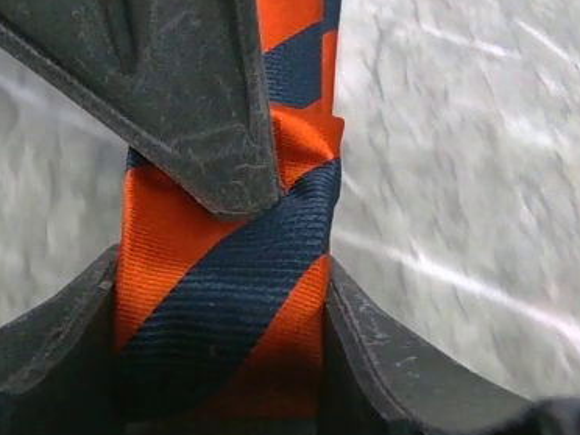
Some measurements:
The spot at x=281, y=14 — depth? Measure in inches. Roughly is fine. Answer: approximately 7 in
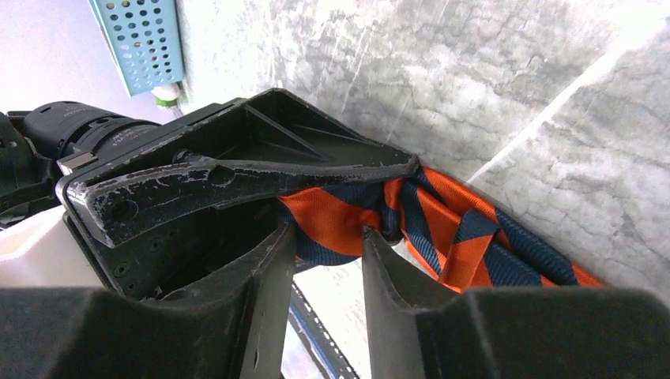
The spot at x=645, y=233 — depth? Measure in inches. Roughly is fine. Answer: approximately 3 in
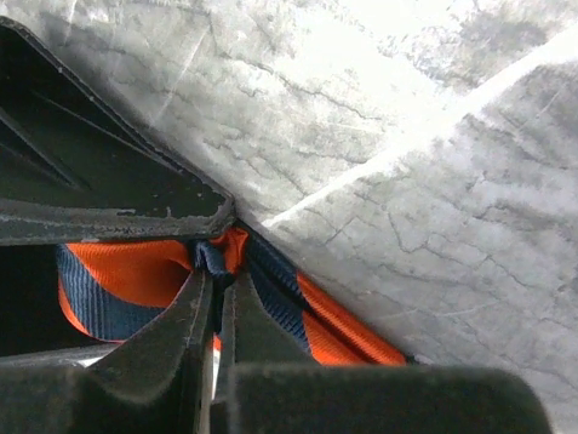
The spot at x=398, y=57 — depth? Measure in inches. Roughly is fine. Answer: approximately 4 in
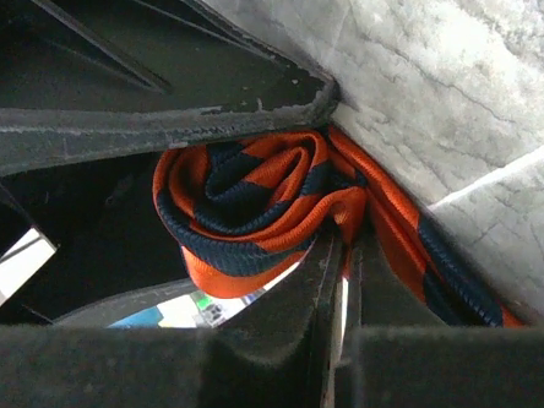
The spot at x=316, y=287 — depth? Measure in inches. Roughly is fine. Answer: approximately 4 in
